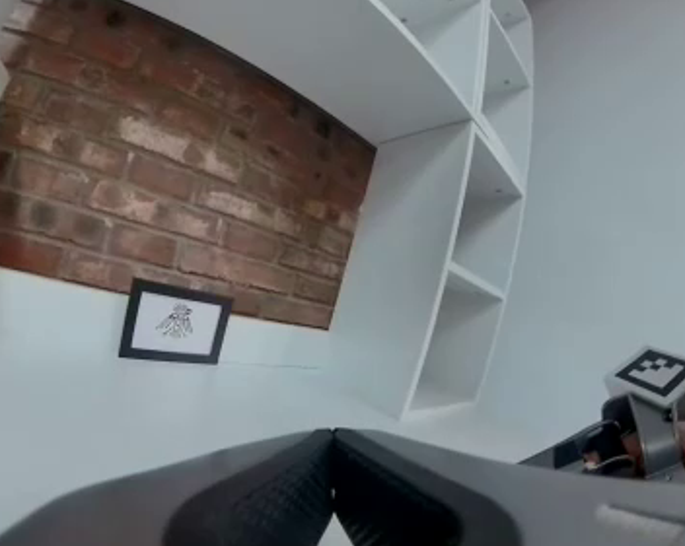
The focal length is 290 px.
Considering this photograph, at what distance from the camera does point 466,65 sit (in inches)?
18.61

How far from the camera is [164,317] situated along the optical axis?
0.374 metres

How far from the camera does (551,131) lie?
86.5 centimetres

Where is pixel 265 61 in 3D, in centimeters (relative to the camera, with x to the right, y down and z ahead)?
(-12.6, -35.9, 42.7)

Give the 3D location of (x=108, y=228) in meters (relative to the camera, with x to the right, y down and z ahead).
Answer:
(-0.372, -0.075, 0.390)

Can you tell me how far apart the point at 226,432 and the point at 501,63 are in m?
0.951

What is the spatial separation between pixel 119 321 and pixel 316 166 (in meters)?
0.488

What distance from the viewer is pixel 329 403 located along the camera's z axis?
16.64 inches

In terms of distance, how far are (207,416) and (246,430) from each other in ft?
0.151

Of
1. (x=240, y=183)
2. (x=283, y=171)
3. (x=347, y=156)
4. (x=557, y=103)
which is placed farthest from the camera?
(x=557, y=103)

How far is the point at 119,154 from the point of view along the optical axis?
0.385 m

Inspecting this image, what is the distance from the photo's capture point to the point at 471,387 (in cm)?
60.7

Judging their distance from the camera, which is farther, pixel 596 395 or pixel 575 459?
pixel 596 395

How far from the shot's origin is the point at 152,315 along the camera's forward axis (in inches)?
14.26

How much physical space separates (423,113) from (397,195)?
15.6cm

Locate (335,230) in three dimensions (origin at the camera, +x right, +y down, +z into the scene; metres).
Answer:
(-0.016, -0.102, 0.688)

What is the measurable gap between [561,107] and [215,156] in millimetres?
1148

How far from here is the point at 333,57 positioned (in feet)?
1.303

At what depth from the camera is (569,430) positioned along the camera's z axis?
2.108 ft

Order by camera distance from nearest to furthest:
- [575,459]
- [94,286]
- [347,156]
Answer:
[575,459], [94,286], [347,156]

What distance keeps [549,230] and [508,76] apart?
1.554ft

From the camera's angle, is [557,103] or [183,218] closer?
[183,218]

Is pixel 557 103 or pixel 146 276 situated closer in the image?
pixel 146 276
